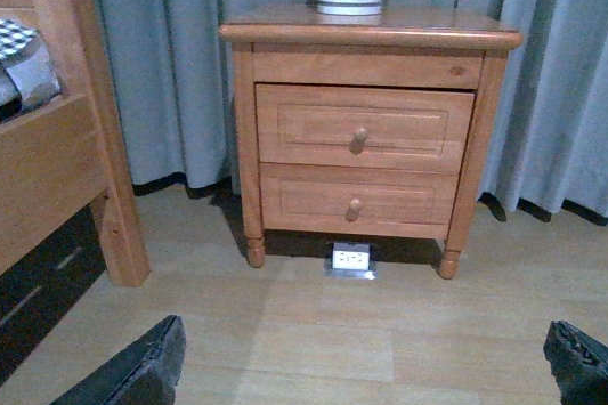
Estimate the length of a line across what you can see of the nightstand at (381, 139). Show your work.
Physical size ≈ 43.6 cm
Endpoints: (237, 131), (486, 146)
Size in pixels = √((486 - 237)² + (146 - 131)²) = 249 px
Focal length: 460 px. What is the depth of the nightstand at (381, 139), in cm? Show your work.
Distance = focal length · physical size / size in pixels = 460 · 43.6 / 249 = 80.5 cm
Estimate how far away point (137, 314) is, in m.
0.85
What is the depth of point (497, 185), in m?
1.19
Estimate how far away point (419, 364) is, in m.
0.76
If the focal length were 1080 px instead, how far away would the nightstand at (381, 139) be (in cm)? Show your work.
Distance = focal length · physical size / size in pixels = 1080 · 43.6 / 249 = 189.1 cm
